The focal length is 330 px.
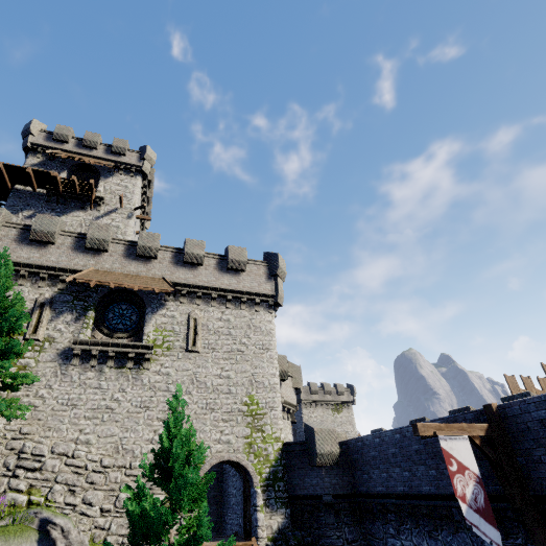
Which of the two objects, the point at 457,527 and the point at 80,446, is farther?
the point at 80,446

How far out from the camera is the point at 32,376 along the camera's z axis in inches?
530

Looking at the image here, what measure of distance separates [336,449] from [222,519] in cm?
1083

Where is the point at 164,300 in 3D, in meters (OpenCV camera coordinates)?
(-6.84, 1.74, 20.32)

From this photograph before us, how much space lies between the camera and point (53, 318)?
17.5 meters

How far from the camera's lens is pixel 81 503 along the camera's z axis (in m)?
13.3

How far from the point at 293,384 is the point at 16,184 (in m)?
28.6

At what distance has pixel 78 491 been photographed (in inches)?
531

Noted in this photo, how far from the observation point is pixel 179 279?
69.6ft

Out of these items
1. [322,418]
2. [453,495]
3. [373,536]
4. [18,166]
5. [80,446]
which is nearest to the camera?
[453,495]

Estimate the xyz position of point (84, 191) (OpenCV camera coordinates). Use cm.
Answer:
(-1648, -700, 2825)

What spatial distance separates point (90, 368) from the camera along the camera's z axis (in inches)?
662

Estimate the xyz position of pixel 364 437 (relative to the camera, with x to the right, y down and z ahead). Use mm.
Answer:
(4663, 8542, 17129)

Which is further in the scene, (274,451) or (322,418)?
(322,418)

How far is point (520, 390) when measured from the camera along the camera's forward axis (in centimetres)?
2919

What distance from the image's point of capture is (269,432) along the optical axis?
18.5 metres

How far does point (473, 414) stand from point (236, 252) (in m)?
16.3

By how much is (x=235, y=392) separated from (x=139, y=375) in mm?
5502

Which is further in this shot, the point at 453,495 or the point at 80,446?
the point at 80,446

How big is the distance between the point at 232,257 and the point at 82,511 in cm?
1587

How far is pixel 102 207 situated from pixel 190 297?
14.4 metres

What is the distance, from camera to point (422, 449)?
13798 mm

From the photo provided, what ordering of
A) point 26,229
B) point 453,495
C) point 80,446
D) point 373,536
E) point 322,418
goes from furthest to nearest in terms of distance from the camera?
point 322,418, point 26,229, point 373,536, point 80,446, point 453,495
